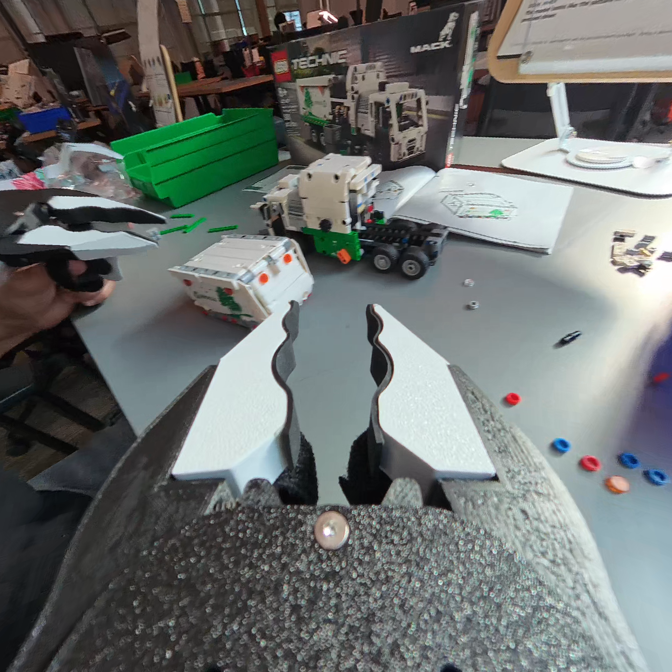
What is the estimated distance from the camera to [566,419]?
178 mm

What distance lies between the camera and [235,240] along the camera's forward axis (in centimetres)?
29.0

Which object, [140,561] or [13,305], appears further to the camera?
[13,305]

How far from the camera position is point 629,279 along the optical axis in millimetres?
252

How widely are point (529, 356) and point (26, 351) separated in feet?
4.864

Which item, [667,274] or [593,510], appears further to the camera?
[667,274]

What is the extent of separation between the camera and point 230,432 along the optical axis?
0.234 feet

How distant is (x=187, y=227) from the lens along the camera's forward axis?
47.9 centimetres

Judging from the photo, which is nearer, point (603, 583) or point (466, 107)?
point (603, 583)

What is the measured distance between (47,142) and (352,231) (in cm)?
307.2

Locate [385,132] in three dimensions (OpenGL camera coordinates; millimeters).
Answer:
(84, 348, -481)

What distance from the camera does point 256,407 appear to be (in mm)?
78

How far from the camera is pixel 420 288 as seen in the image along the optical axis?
285 mm

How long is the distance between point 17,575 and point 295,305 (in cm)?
25.2

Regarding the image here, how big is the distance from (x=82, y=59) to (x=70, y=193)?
8.888 feet

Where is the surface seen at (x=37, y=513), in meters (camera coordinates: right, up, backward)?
(-0.241, -0.143, -0.227)

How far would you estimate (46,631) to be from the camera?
0.042 meters

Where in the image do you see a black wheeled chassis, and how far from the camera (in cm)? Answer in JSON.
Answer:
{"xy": [398, 240], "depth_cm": 29.9}
